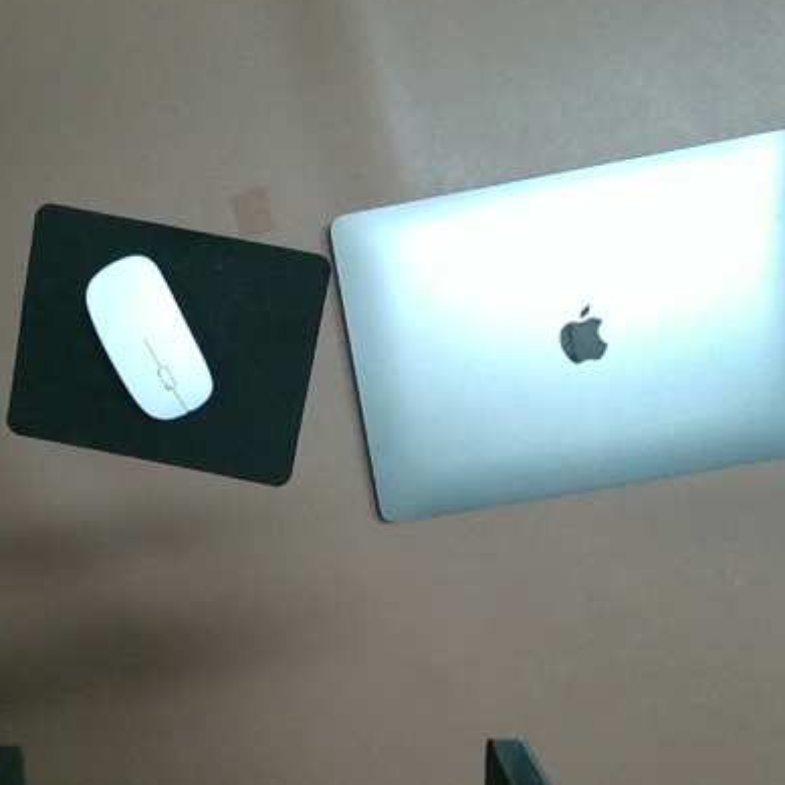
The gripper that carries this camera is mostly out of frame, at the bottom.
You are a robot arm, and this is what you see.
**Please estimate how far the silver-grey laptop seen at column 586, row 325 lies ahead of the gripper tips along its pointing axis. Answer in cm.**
36.5

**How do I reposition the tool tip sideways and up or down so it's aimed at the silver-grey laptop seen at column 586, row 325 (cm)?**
19.3 right, 12.3 up

